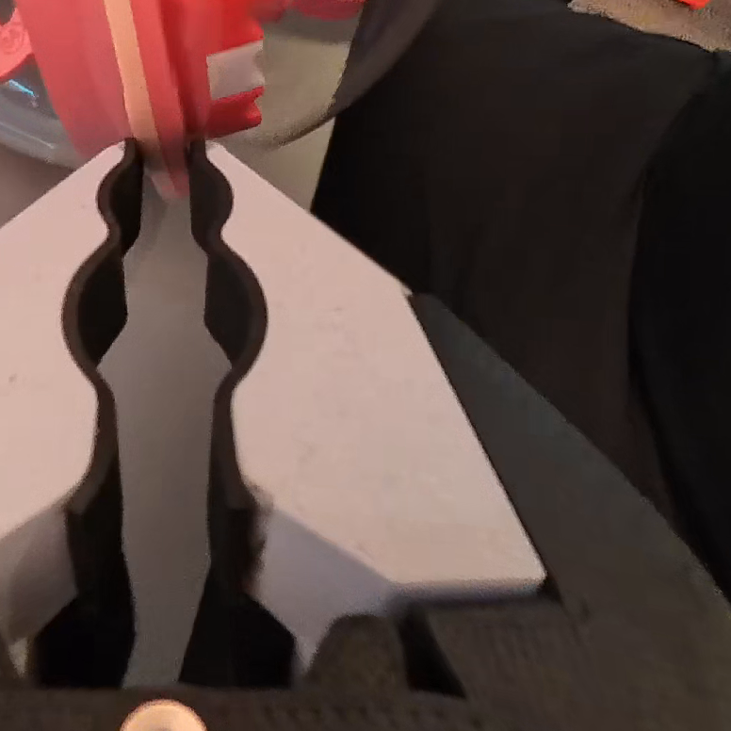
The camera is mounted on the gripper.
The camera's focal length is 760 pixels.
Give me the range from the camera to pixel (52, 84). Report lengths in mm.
120mm
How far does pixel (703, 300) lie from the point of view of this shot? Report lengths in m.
0.305m
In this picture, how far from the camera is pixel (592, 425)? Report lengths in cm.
29.2cm
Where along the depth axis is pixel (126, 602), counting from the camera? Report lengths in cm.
19.4cm
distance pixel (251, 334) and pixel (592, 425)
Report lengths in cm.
21.8cm
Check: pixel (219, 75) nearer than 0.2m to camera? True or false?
true
